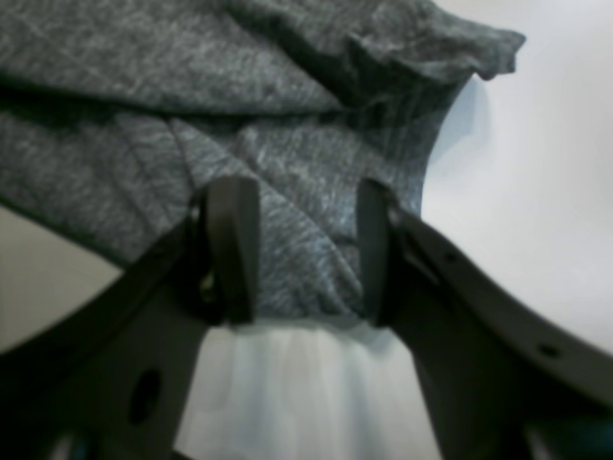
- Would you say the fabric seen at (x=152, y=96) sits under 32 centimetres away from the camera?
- Yes
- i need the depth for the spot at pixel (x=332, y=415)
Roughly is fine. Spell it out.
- Sixteen centimetres
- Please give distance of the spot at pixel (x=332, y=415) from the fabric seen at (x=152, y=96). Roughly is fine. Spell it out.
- Sixteen centimetres
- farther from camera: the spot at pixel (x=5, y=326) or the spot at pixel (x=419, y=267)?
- The spot at pixel (x=5, y=326)
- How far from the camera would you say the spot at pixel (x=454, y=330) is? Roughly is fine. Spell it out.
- Seven centimetres
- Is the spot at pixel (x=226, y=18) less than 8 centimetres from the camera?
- No
